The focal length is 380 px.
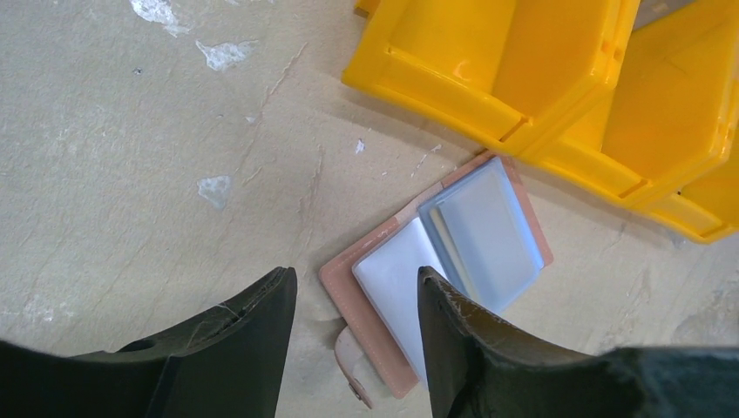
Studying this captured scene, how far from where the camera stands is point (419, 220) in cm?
23.5

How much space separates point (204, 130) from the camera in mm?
191

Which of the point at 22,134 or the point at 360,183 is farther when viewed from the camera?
the point at 360,183

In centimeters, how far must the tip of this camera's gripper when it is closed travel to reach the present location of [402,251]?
8.2

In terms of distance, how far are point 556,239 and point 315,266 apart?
0.197 metres

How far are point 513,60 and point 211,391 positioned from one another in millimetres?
254

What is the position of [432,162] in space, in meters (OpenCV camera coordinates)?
(0.038, -0.033, 0.247)

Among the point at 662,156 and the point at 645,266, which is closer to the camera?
the point at 662,156

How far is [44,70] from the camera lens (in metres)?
0.164

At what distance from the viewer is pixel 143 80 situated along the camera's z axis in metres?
0.179

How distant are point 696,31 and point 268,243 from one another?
32.5 cm

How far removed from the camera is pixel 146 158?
0.596 ft

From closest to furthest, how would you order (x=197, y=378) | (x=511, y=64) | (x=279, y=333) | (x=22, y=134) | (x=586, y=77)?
(x=197, y=378)
(x=279, y=333)
(x=22, y=134)
(x=586, y=77)
(x=511, y=64)

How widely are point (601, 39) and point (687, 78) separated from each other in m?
0.123

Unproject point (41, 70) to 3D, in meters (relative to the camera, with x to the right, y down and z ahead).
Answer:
(-0.147, -0.062, 0.163)

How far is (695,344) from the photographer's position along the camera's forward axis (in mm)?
396

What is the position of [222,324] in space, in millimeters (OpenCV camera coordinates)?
(-35, 25, 85)

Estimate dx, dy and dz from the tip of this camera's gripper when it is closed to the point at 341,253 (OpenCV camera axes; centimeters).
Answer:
(-1.2, -0.1, 7.4)

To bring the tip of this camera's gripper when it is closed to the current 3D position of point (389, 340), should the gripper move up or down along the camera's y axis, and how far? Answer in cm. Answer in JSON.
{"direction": "down", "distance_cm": 5.5}

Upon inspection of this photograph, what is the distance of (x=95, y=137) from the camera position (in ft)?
0.566

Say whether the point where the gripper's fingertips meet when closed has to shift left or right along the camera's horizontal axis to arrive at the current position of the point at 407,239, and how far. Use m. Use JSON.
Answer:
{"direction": "right", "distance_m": 0.027}

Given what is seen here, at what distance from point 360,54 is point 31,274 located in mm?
181

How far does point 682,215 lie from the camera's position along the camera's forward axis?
301 millimetres

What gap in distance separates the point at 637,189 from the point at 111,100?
1.076 feet

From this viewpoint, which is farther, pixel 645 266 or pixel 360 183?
pixel 645 266

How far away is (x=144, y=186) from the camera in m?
0.182

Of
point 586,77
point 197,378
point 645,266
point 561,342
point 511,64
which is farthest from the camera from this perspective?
point 645,266
